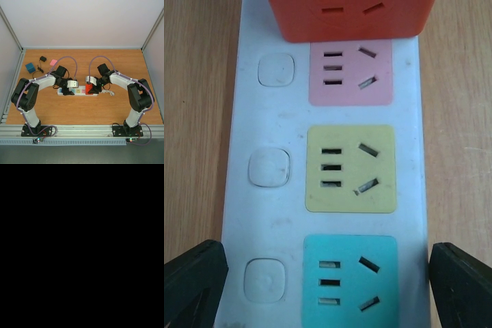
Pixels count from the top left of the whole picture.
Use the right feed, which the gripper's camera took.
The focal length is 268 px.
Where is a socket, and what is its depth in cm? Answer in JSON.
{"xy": [408, 157], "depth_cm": 10.1}
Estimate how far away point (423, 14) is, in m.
0.097
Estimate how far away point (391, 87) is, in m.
0.107
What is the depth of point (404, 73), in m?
0.108
